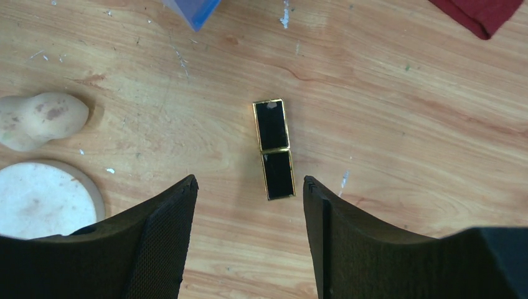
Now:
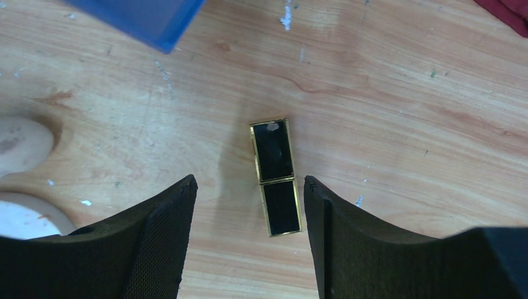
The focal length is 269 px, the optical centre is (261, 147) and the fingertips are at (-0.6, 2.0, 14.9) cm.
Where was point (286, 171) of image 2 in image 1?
[282, 143]
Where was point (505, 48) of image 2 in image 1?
[466, 48]
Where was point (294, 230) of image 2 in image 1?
[289, 194]
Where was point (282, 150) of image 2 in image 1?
[279, 125]
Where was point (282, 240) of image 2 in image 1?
[279, 206]
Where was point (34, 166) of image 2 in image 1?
[71, 135]
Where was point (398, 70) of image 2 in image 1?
[378, 63]
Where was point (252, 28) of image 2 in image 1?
[256, 26]
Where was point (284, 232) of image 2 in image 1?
[280, 196]
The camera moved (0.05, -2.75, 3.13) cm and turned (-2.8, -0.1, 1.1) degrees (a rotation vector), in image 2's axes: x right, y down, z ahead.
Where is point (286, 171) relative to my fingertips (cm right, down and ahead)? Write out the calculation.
Same point in image 1: (282, 143)
Lens distortion: small
With the camera's turn undone = (282, 143) rotated by (2.8, 0.1, -1.1) degrees = (282, 129)
Shift in y = 129 − 171 = -42 px
Pixels from centre = 129 − 147 = -18 px
Depth = (focal length × move down − pixels from centre × move ahead) / shift = (269 × (-2.75) − (-18) × 3.13) / (-42) = (-739.75 − (-56.34)) / (-42) = -683.41 / (-42) = 16.3 cm
Right of the camera = (x − centre x) × depth / focal length = (286 − 261) × 16.3 / 269 = 1.5 cm
Down from the camera = (y − centre y) × depth / focal length = (171 − 147) × 16.3 / 269 = 1.5 cm
Offset = (right, down, depth) − fingertips = (1.5, 1.5, 16.3) − (-0.6, 2.0, 14.9) = (2.1, -0.5, 1.4) cm
Between the fingers? maybe
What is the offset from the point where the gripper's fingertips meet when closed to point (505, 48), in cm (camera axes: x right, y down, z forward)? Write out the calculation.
Same point in image 1: (466, 48)
Lens distortion: small
With the camera's turn undone = (466, 48) rotated by (2.8, 0.1, -1.1) degrees = (469, 29)
Shift in x = 469 − 505 = -36 px
Pixels from centre = 469 − 261 = 208 px
Depth = (focal length × move right − pixels from centre × move ahead) / shift = (269 × 0.05 − 208 × 3.13) / (-36) = (13.45 − 651.04) / (-36) = -637.59 / (-36) = 17.7 cm
Right of the camera ≈ 16.2 cm
Down from the camera ≈ -6.6 cm
Offset = (right, down, depth) − fingertips = (16.2, -6.6, 17.7) − (-0.6, 2.0, 14.9) = (16.8, -8.6, 2.8) cm
Between the fingers? no
